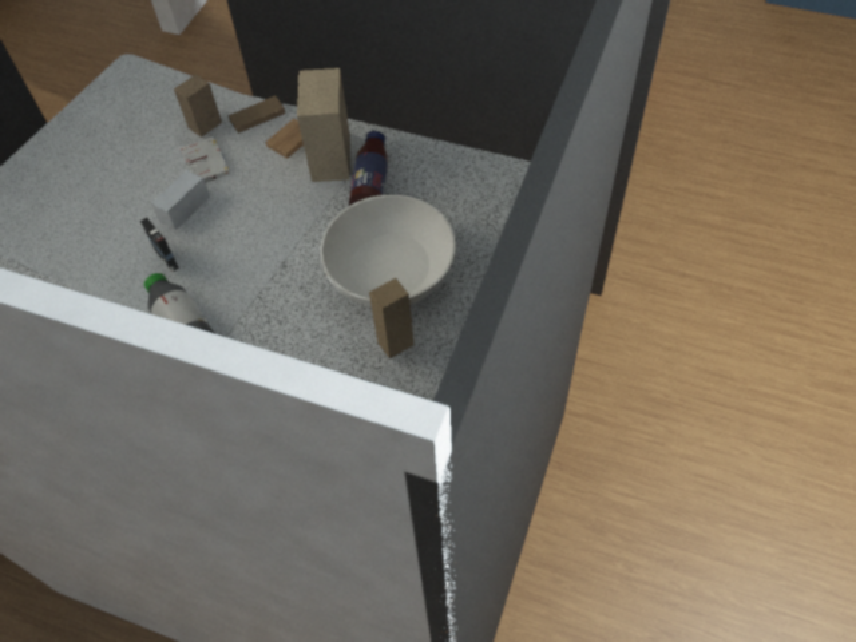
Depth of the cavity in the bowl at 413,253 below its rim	4.2cm
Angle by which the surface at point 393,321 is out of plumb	0 deg
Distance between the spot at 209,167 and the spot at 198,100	10.2cm
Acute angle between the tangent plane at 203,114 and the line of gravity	0 deg
